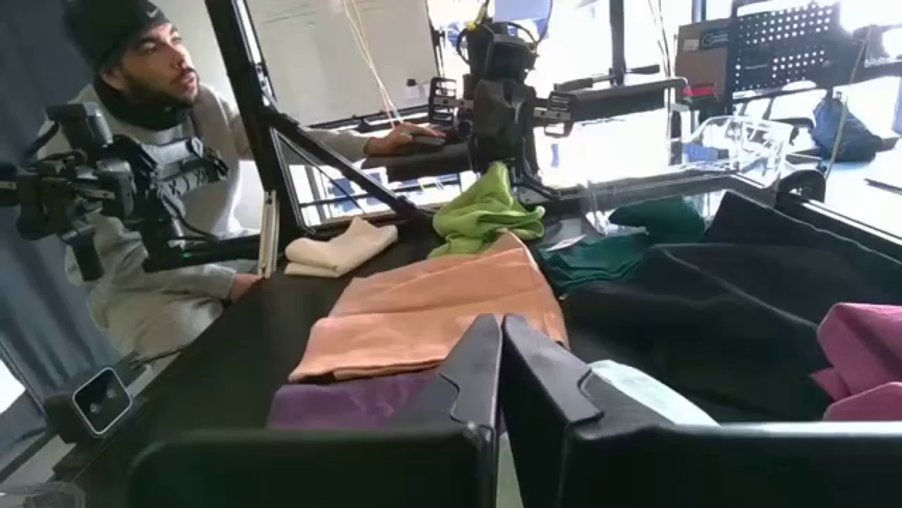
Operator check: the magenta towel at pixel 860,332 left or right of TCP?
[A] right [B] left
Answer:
A
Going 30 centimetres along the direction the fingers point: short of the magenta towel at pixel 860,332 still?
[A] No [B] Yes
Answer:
A
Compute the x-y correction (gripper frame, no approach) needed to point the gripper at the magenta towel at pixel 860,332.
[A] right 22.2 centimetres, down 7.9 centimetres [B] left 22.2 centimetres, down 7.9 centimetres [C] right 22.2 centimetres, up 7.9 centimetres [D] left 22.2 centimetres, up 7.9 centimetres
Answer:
A
